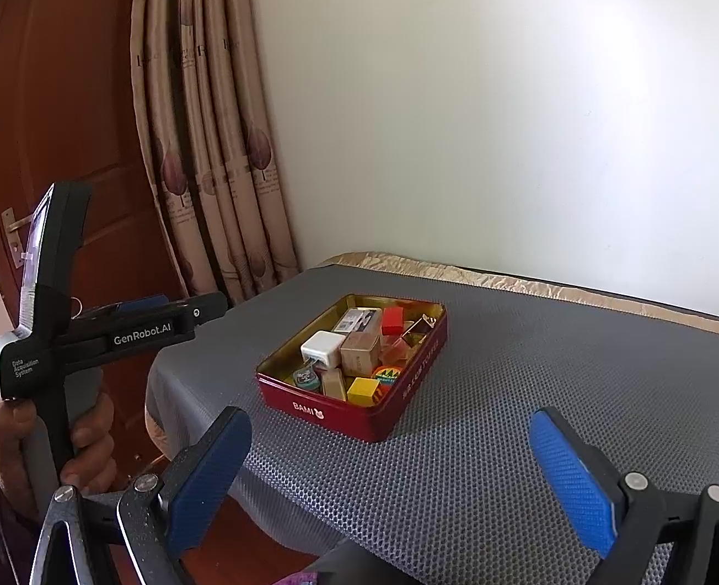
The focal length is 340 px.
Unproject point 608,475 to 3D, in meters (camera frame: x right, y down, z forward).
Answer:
(0.062, 0.046, 0.059)

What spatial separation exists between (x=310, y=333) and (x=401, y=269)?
339 mm

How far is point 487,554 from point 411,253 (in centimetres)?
71.3

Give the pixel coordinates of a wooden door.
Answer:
(78, 103)

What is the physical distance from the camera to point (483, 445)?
11.90 inches

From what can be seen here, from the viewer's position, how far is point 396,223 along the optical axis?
830 mm

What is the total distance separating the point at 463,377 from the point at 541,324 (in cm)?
18.0

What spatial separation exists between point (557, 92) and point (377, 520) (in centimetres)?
68.5

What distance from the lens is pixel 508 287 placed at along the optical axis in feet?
1.996

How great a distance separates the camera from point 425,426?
34.3 cm

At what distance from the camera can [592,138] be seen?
44.9 centimetres

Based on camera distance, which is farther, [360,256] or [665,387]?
[360,256]

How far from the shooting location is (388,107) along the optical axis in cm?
70.3

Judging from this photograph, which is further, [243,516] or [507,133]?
[243,516]

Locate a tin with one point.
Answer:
(374, 421)

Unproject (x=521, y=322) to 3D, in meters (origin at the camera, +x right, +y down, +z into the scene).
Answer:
(0.256, 0.045, 0.494)

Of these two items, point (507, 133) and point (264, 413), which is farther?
point (507, 133)

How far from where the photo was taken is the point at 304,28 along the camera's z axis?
745 mm

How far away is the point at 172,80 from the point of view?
0.760m
